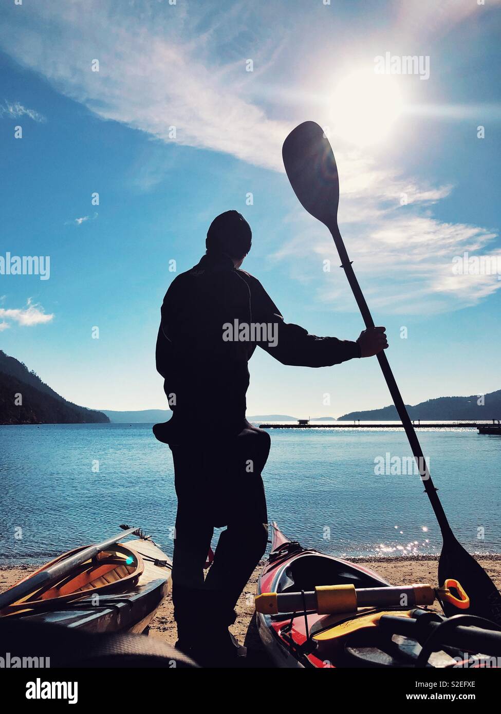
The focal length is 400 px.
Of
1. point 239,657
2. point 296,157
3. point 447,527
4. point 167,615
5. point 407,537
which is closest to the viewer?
point 239,657

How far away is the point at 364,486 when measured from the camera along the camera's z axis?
27.8 m

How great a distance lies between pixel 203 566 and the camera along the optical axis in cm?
276

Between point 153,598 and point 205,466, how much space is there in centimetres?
323

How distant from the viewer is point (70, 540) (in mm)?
14234

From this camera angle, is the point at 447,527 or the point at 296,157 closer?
the point at 447,527

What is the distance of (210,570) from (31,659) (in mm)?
1349

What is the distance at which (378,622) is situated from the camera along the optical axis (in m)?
2.51

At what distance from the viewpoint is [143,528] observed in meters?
15.7

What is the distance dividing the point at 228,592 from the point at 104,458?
181 ft

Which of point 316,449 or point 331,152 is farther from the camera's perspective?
point 316,449

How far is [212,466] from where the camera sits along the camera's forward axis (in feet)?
8.46

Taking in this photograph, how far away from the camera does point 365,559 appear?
11.3 m

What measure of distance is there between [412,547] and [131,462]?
40.9 m

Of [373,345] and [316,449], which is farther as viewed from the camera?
[316,449]

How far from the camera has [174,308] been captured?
112 inches

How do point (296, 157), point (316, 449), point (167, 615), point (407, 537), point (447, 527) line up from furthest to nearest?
point (316, 449) > point (407, 537) > point (167, 615) > point (296, 157) > point (447, 527)

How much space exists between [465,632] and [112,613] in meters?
3.51

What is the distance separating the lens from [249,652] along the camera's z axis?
3.03 m

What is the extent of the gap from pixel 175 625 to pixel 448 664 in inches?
189

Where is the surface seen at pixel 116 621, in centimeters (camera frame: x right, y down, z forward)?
(-136, 268, 402)

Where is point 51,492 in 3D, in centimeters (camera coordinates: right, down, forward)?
(-1325, 900, 2644)

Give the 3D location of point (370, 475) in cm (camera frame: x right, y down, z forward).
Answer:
(1025, 1014, 3391)
